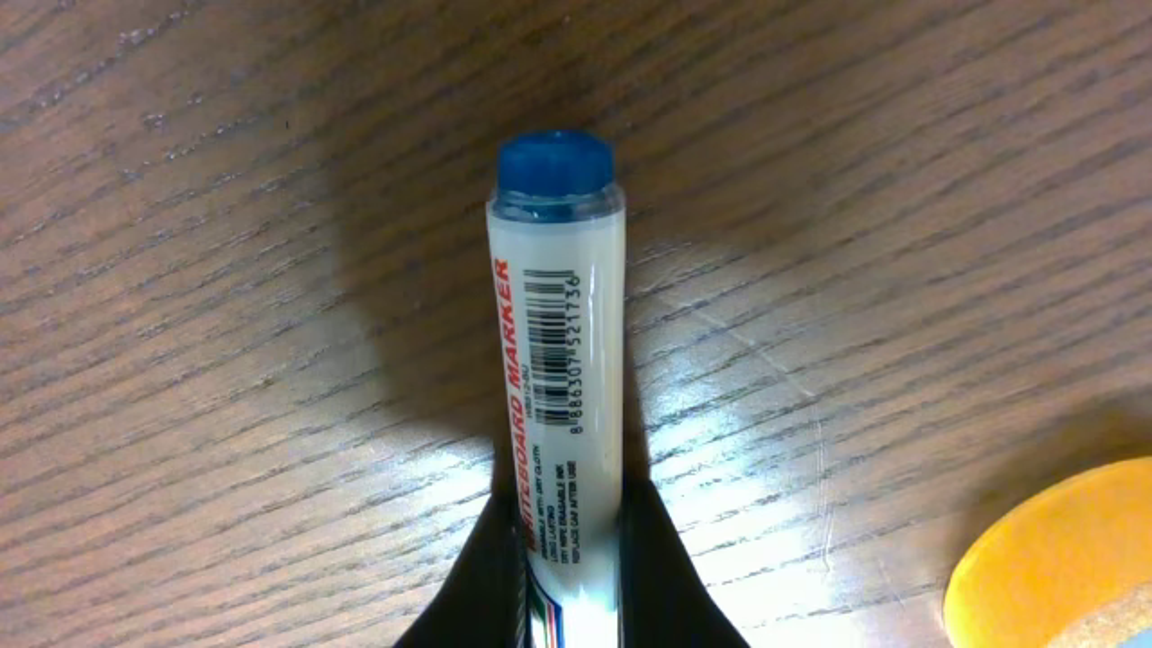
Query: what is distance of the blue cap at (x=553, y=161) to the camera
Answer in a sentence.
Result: The camera is separated from the blue cap at (x=553, y=161) by 6.6 centimetres.
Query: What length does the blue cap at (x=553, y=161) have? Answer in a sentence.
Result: The longest measurement of the blue cap at (x=553, y=161) is around 1.3 centimetres.
